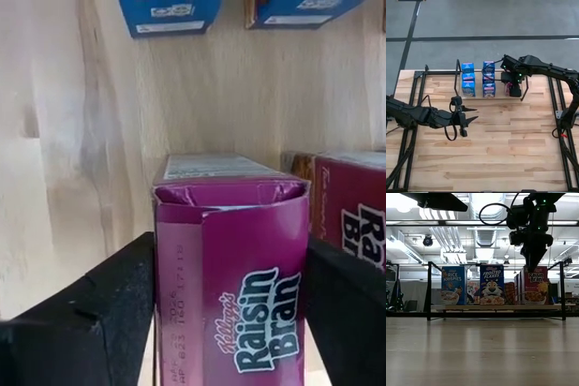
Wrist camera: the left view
What lateral offset do the fingertips have to make up to be aligned with the pink Raisin Bran box near (228, 280)? Answer: Left 3 millimeters.
